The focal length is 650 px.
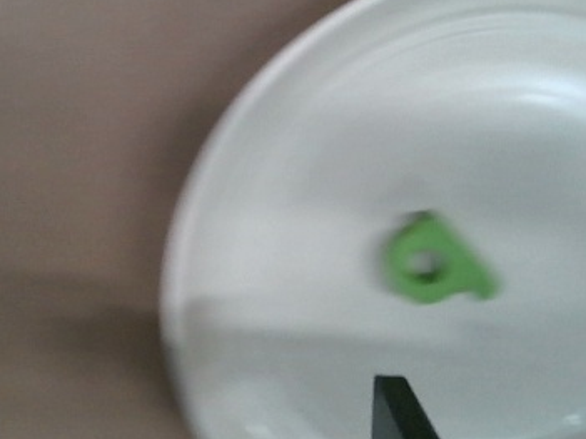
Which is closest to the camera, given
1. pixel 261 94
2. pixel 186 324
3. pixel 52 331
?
pixel 261 94

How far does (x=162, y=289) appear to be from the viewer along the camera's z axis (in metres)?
0.21

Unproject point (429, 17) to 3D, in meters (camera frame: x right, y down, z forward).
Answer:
(0.038, -0.056, 0.178)

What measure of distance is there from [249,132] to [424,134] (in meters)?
0.05

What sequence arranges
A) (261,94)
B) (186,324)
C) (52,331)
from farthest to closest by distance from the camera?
(52,331), (186,324), (261,94)

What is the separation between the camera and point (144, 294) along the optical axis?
8.30 inches

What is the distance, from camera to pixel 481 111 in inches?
7.60

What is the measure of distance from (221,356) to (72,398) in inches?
2.37

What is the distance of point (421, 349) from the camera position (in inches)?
8.50

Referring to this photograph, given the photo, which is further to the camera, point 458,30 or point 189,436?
point 189,436

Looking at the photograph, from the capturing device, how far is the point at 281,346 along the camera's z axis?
0.21m

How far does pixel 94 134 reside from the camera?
194 millimetres

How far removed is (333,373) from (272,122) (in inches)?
3.38

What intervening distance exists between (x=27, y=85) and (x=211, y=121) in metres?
0.06

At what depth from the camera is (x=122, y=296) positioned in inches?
8.29

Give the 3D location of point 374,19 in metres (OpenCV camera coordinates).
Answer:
(0.022, -0.053, 0.170)

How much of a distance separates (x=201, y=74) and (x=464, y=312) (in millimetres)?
111

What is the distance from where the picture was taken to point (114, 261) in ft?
0.68

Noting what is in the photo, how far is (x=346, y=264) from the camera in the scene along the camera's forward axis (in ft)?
0.67

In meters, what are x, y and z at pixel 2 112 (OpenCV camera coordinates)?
(-0.090, -0.033, 0.190)

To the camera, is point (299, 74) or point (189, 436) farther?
point (189, 436)

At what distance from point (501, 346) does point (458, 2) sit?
109 millimetres

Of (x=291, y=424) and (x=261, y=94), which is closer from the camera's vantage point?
(x=261, y=94)
